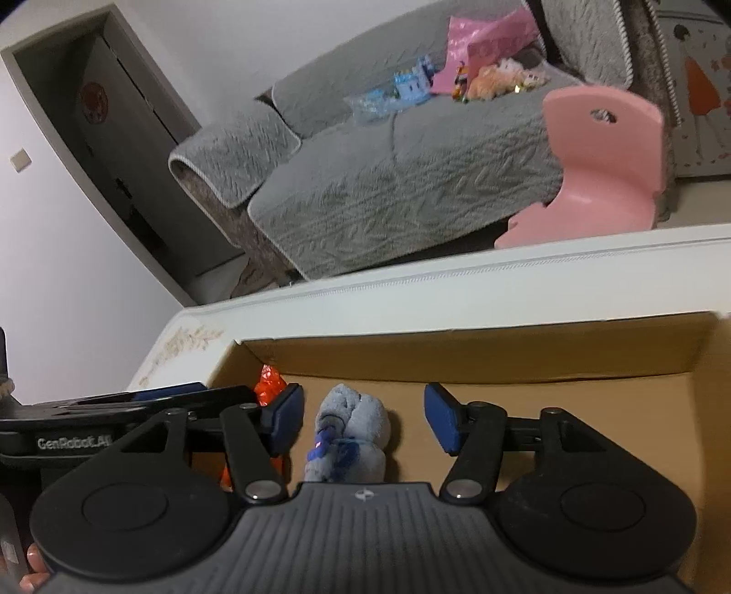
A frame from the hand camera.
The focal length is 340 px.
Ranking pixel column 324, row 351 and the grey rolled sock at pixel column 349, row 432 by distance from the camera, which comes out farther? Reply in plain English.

Of the pair pixel column 324, row 351 and the grey rolled sock at pixel column 349, row 432, the one farther out is pixel column 324, row 351.

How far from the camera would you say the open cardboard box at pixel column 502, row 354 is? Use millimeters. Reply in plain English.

Measured from the camera, the open cardboard box at pixel column 502, row 354 is 157 mm away.

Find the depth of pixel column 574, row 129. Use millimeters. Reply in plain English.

The estimated depth of pixel column 574, row 129 from the camera is 473 mm.

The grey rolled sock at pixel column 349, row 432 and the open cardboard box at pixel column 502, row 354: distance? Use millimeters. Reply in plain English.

The open cardboard box at pixel column 502, row 354 lies at a distance from the grey rolled sock at pixel column 349, row 432 of about 86 mm.

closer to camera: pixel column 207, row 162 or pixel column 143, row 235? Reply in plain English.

Comparing pixel column 207, row 162 and pixel column 143, row 235, the smaller distance from the camera belongs to pixel column 207, row 162.

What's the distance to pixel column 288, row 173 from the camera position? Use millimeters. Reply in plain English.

Relative to the camera, pixel column 288, row 173 sits at a depth of 1148 mm.

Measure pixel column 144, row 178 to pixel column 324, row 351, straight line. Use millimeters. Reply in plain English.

Going straight from pixel column 144, row 178 to pixel column 324, row 351 covers 2283 mm.

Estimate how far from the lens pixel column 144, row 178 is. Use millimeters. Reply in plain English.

The camera is separated from pixel column 144, row 178 by 1757 mm.

